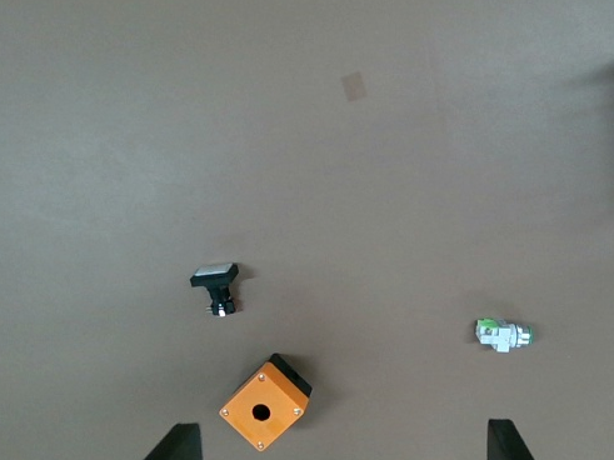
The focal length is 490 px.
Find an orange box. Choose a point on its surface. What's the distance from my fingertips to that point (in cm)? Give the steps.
Where the fingertips would meet: pixel (347, 432), depth ≈ 16.4 cm
Orange box: pixel (269, 403), depth ≈ 56.8 cm
Ahead = object depth - fingertip depth = 56.8 - 16.4 = 40.4 cm
Right of the fingertips ≈ -11.7 cm
Down from the fingertips ≈ 11.9 cm
Total distance = sqrt(ahead^2 + right^2 + down^2) = sqrt(40.4^2 + (-11.7)^2 + 11.9^2) = 43.7 cm
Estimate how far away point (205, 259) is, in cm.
60.3
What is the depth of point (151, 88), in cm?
56.7
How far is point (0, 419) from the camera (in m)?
0.648
